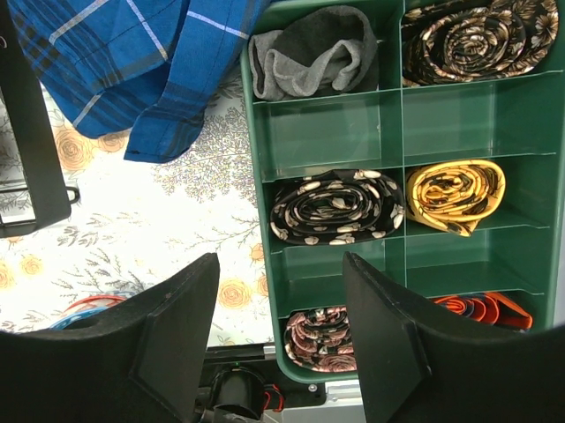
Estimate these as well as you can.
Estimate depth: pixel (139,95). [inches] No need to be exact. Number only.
11
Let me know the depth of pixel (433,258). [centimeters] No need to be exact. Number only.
36
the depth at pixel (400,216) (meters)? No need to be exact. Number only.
0.28
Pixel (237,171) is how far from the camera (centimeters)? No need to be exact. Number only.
35
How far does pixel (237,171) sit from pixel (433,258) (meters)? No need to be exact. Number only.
0.22
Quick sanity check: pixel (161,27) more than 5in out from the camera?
yes
